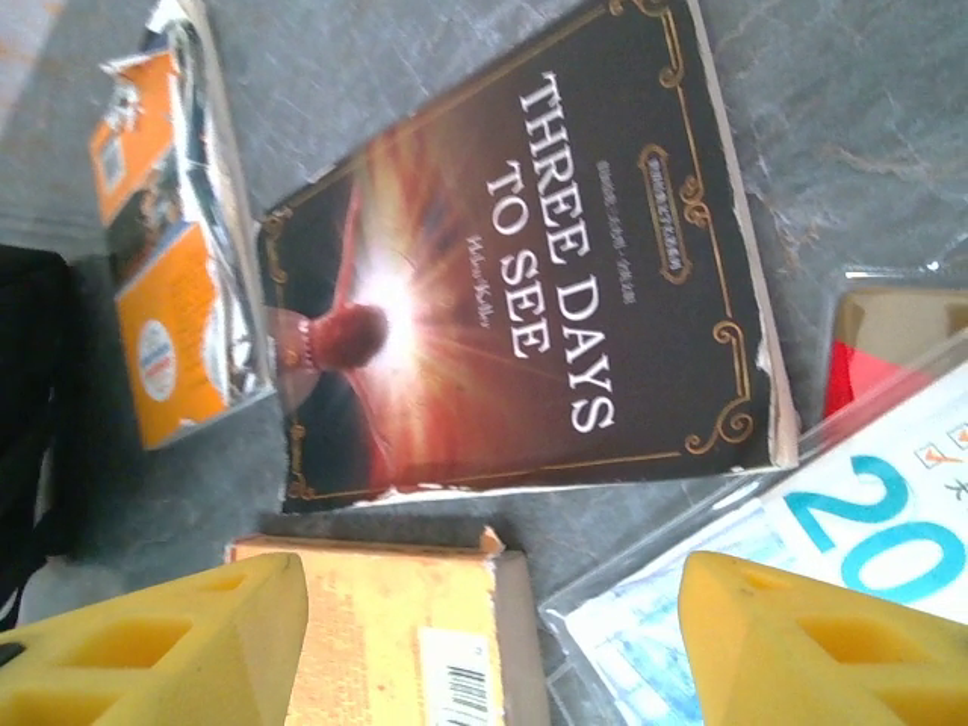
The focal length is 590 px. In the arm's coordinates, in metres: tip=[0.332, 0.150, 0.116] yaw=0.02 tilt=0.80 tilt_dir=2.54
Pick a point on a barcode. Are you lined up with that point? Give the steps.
Barcode: at (112, 158)
Where the gripper would land if lowered vertically: (677, 491)
Gap right in the image ≈ -0.380 m
Gap up in the image ≈ 0.160 m
Image right, in the arm's axes = (cos(yaw), sin(yaw)) = (cos(0.02), sin(0.02)) = (1.000, 0.020)
Image up, in the arm's axes = (-sin(yaw), cos(yaw)) = (-0.020, 1.000)
Move = gap right · image right + gap up · image up = -0.380 · (1.000, 0.020) + 0.160 · (-0.020, 1.000) = (-0.383, 0.152) m
New position = tip + move = (0.332, 0.150) + (-0.383, 0.152) = (-0.051, 0.302) m
Distance to move = √((-0.383)² + 0.152²) = 0.412 m
Lined up (within 0.02 m)? 0.412 ≥ 0.02, so no
